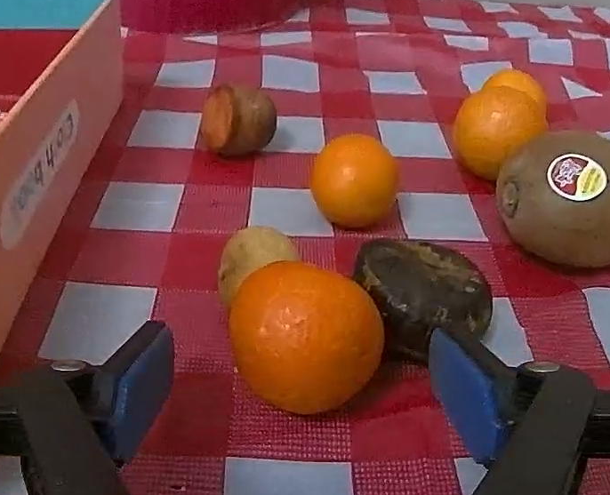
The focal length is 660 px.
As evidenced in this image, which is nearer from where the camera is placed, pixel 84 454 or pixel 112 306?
pixel 84 454

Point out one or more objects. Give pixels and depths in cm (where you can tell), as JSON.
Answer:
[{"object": "stickered kiwi", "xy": [579, 198], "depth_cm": 19.4}, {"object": "colourful box", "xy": [35, 184], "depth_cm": 19.0}, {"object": "small yellowish fruit", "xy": [253, 256]}, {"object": "dark brown fruit", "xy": [427, 294], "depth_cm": 17.1}, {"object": "large orange", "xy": [304, 335], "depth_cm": 14.6}, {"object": "cut brown fruit", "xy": [239, 118], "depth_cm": 25.2}]

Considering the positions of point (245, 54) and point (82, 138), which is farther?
point (245, 54)

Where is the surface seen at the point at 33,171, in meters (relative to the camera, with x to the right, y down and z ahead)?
(-0.081, -0.021, 0.186)

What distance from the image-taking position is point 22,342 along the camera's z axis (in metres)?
0.177

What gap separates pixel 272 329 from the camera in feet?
0.483

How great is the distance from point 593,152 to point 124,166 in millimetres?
177

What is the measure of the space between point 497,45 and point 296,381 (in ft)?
1.011

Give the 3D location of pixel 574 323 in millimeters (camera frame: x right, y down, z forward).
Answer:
(85, 25, 197)

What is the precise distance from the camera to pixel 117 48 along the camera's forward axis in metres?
0.279

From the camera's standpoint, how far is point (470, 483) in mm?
149

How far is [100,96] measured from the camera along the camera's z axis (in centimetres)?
25.9

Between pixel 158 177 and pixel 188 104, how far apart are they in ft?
0.220

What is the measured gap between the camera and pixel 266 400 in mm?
159

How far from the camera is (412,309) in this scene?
0.554 feet

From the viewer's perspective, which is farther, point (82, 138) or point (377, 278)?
point (82, 138)

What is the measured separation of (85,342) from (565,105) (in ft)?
0.872

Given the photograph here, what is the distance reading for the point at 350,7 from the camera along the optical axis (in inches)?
17.57
